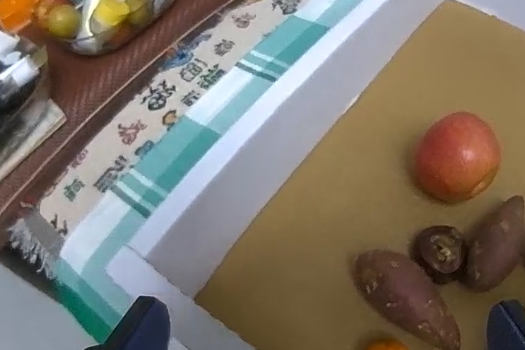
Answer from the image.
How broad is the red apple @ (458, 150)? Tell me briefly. My estimate is 2.4 inches.
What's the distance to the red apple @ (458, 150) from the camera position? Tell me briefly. It's about 11.9 inches away.
